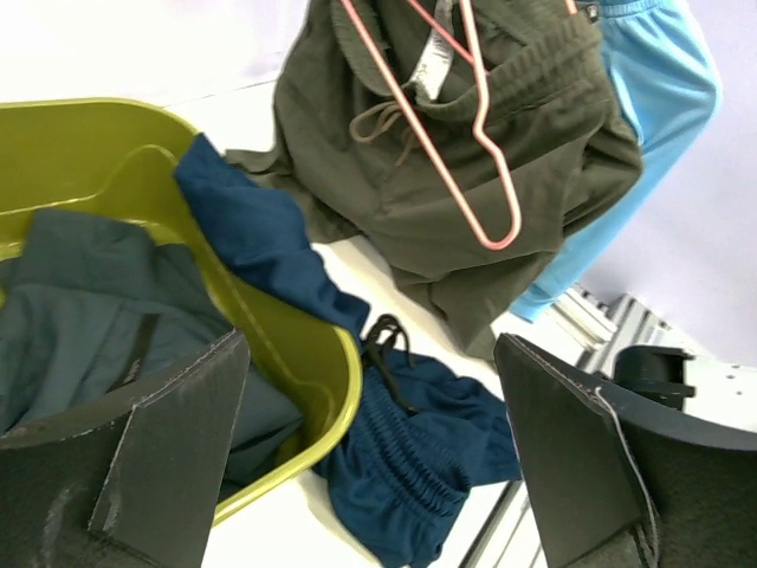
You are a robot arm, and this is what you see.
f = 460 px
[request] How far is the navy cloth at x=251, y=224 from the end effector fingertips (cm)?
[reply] 24.4 cm.
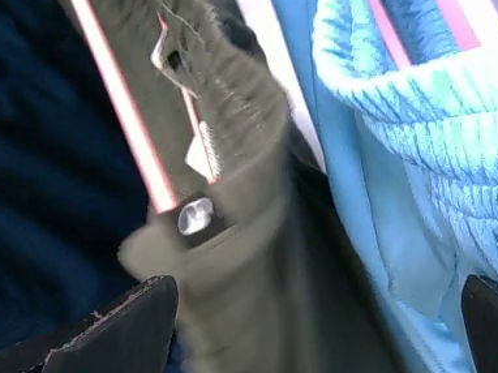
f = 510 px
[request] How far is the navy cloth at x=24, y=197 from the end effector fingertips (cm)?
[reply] 23.1 cm.
